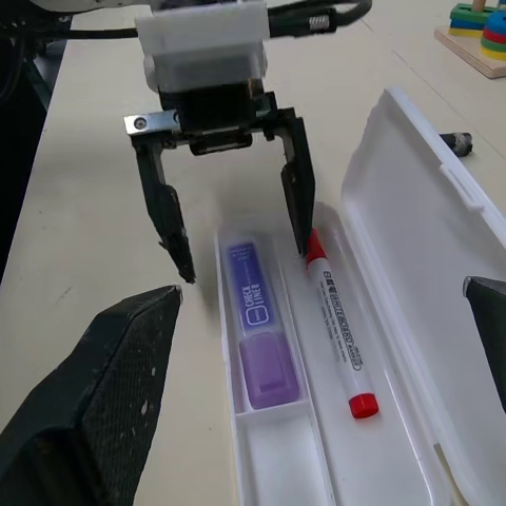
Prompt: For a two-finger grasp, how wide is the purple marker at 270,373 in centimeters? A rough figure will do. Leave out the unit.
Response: 2

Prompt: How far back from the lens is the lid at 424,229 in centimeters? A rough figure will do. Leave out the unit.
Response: 20

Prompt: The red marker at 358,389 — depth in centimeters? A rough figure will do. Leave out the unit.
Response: 21

